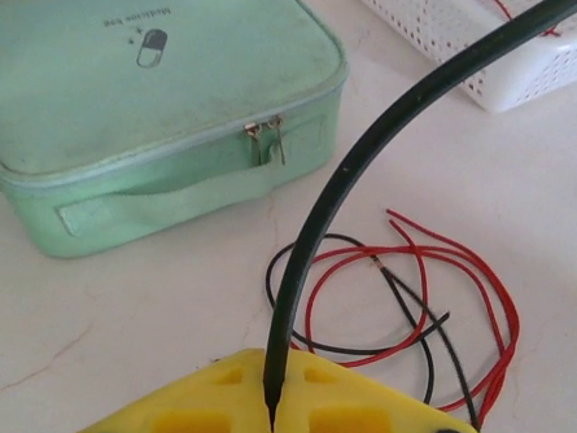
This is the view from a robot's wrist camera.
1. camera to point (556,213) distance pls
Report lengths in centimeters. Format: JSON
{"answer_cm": 38.9}
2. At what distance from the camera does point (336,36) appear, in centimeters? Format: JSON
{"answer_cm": 36.5}
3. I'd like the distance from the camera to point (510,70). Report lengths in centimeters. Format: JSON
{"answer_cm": 38.2}
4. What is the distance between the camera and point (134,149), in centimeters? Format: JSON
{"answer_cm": 30.2}
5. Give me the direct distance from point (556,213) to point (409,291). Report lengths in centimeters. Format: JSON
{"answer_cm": 13.8}
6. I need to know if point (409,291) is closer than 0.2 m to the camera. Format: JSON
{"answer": false}
